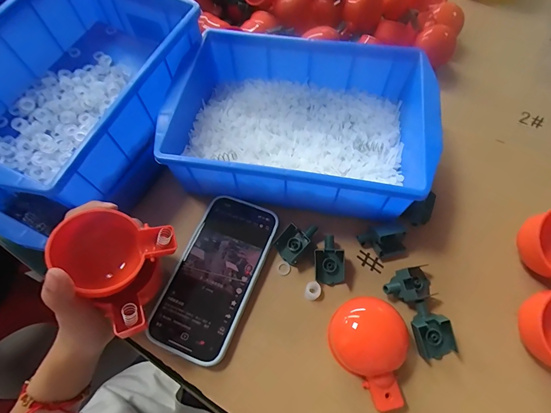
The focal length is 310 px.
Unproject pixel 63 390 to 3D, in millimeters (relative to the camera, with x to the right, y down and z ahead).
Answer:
(-179, 156, 266)

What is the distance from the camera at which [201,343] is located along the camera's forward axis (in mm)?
268

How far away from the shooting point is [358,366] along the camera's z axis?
0.827 ft

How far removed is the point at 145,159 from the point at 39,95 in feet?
0.466

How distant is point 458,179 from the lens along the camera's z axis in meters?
0.341

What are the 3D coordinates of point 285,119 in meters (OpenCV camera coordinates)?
(0.011, -0.100, 0.358)

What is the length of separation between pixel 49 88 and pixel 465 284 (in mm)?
482

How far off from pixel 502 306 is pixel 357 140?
8.09 inches

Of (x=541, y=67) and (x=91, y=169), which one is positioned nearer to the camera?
(x=91, y=169)

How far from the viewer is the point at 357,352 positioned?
254 mm

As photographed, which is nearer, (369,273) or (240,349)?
(240,349)

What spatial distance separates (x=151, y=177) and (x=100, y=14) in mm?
256

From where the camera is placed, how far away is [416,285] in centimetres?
28.2

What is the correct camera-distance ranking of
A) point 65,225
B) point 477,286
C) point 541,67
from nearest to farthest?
1. point 65,225
2. point 477,286
3. point 541,67

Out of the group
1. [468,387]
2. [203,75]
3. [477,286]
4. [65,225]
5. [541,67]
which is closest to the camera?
[65,225]

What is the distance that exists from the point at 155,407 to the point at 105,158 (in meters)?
0.322

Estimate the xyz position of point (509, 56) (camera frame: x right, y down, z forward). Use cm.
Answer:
(39.0, -25.0, 52.3)

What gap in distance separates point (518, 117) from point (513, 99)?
0.116 feet

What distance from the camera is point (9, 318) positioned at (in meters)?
0.639

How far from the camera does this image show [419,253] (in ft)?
1.001

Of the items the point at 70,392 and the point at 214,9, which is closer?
the point at 70,392

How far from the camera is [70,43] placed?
40.2 cm

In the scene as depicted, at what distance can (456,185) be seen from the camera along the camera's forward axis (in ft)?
1.104
